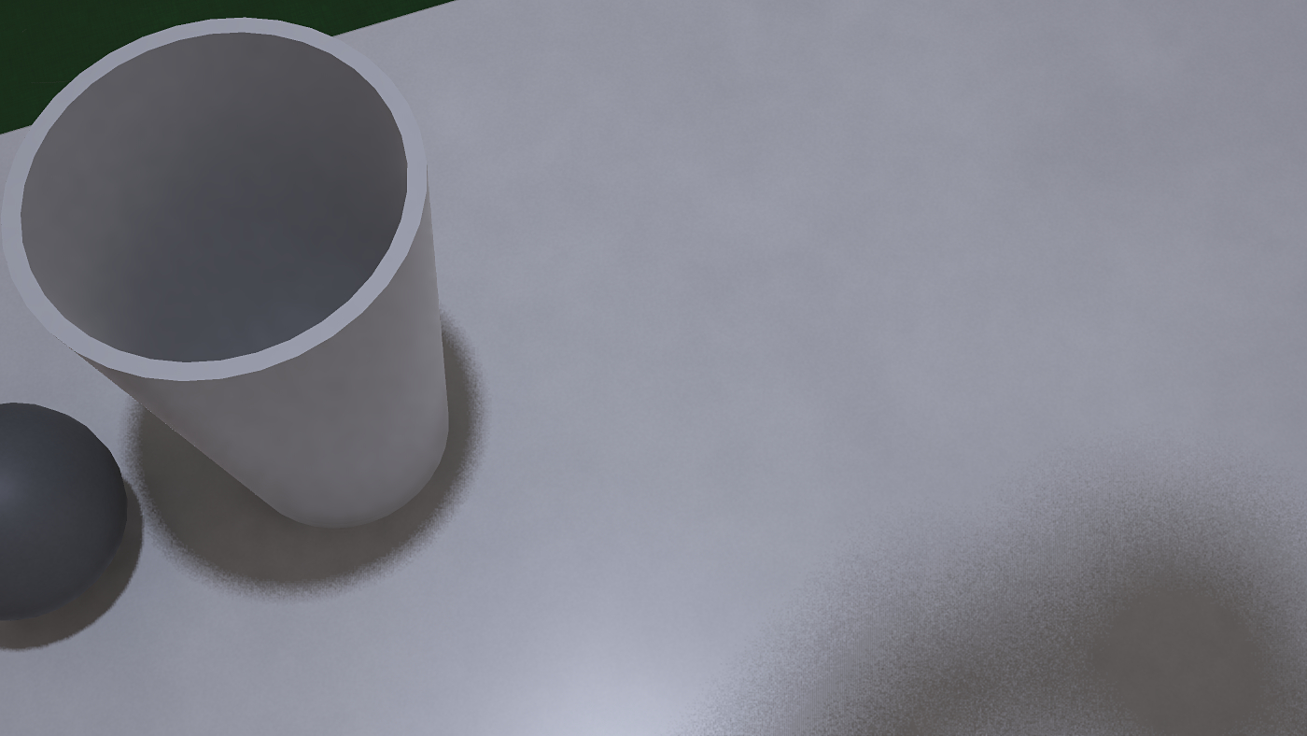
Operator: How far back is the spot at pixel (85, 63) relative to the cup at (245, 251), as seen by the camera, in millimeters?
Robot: Roughly 1162 mm farther from the camera.
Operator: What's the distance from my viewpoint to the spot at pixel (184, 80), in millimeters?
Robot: It's about 237 mm away.
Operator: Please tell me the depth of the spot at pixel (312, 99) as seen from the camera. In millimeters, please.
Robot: It's about 242 mm away.
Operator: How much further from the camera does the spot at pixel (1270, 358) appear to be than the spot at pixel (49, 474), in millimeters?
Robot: Just about 52 mm.
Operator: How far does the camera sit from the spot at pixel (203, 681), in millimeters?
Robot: It's roughly 286 mm from the lens.
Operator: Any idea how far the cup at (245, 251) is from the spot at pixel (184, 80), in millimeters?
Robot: Just about 48 mm.
